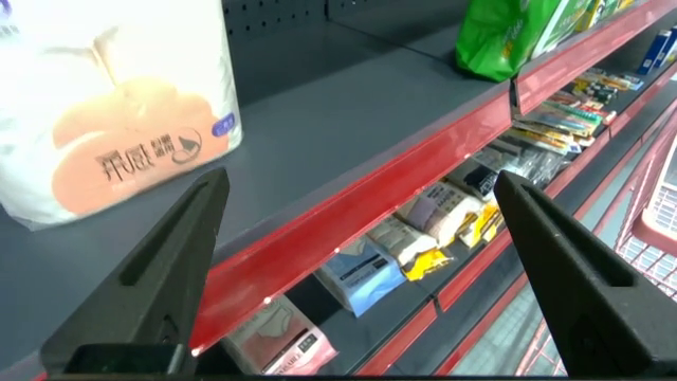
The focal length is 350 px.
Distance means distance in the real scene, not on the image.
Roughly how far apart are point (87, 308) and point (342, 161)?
205mm

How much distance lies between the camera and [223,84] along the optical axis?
240 millimetres

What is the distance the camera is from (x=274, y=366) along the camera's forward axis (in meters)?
0.52

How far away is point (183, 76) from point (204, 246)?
0.506 feet

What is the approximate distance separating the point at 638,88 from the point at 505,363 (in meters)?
1.04

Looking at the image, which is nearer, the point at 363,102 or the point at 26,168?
the point at 26,168

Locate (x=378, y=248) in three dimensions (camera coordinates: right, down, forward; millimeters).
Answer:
(78, 103, 677)

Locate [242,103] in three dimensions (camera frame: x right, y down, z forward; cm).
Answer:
(-9.3, -8.9, 33.7)

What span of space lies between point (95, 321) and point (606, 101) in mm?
1428

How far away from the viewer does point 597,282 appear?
0.255ft

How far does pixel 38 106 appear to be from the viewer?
175 mm

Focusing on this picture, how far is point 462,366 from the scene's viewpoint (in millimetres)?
1020

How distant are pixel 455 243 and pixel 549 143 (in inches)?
18.00

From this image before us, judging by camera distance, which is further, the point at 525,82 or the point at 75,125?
the point at 525,82

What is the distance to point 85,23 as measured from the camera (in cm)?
17.0

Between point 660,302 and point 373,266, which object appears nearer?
point 660,302

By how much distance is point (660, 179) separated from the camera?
561mm

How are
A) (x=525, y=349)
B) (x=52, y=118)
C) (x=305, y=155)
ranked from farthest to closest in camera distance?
(x=525, y=349) → (x=305, y=155) → (x=52, y=118)

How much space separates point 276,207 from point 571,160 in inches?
38.12

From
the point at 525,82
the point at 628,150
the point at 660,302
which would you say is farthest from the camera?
the point at 628,150

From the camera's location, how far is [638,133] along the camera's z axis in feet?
4.96

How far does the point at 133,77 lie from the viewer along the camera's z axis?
19.8 cm

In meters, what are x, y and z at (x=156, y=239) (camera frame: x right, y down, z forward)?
(-0.048, 0.012, 0.090)
